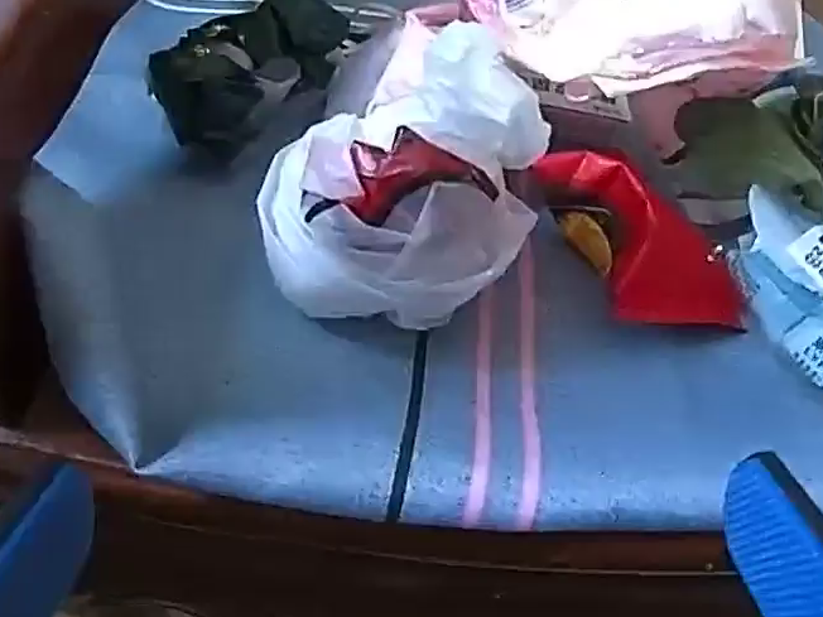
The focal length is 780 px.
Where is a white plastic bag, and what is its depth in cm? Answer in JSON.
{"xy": [447, 244], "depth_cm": 21.7}
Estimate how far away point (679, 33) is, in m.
0.222
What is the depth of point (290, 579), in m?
0.240
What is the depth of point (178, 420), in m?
0.208
